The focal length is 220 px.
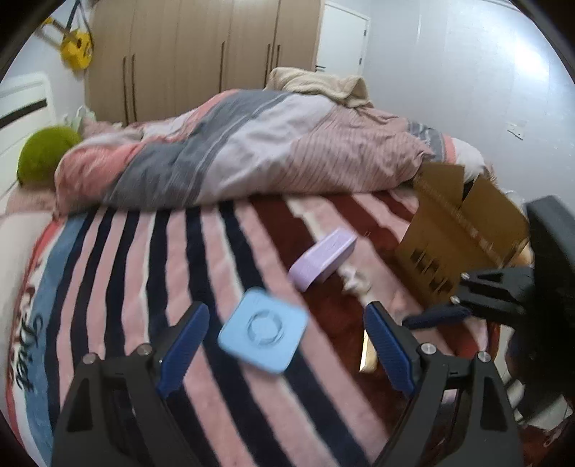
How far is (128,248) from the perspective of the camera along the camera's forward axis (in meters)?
0.31

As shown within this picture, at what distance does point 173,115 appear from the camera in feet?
4.86

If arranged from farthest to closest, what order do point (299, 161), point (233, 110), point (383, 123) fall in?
point (383, 123), point (233, 110), point (299, 161)

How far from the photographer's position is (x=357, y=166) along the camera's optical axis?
466mm

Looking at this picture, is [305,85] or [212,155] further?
[305,85]

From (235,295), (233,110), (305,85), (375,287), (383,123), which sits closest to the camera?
(235,295)

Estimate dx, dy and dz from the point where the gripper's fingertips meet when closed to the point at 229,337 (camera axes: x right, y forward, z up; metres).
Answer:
(-0.059, 0.077, -0.063)

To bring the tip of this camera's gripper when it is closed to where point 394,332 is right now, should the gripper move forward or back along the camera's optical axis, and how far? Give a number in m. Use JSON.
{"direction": "back", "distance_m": 0.048}

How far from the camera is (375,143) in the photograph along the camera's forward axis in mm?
481

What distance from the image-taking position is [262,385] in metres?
0.20

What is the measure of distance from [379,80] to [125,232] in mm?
3024

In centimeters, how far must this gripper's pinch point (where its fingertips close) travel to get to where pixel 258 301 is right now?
12.0

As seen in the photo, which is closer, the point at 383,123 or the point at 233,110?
the point at 233,110

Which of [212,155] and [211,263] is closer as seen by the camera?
[211,263]

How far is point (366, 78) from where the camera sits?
2.20m

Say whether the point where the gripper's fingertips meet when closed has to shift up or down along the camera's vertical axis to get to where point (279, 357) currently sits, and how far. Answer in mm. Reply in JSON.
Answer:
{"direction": "down", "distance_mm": 79}

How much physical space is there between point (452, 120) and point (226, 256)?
7.662 ft

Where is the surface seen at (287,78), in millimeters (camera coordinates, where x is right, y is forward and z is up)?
(5, 706, 663)

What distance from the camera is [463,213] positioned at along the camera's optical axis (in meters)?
0.31

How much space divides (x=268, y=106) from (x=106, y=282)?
0.55 meters

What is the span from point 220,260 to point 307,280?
5.05 inches

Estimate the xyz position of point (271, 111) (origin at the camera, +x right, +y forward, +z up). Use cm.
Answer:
(-3.9, 49.4, 33.7)

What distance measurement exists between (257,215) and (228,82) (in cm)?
177.4

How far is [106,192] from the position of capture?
13.26 inches

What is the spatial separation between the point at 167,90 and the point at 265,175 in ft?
5.68

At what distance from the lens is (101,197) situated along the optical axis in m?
0.34

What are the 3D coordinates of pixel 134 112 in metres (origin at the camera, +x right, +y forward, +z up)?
(-1.287, 1.285, 1.106)
